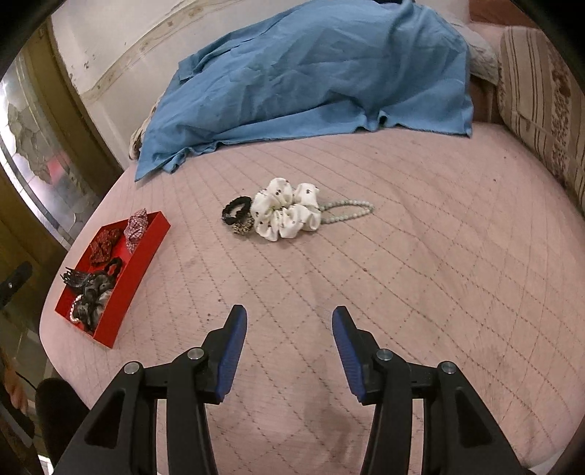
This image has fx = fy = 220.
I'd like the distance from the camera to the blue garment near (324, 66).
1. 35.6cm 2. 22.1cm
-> 1
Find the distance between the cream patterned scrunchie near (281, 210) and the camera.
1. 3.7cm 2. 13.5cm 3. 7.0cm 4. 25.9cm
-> 4
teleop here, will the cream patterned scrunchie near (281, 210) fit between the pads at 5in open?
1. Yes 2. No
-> 1
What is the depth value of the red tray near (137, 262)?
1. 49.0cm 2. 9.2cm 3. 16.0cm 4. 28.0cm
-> 4
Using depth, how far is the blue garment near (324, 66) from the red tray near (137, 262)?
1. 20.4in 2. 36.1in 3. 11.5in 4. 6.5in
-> 1
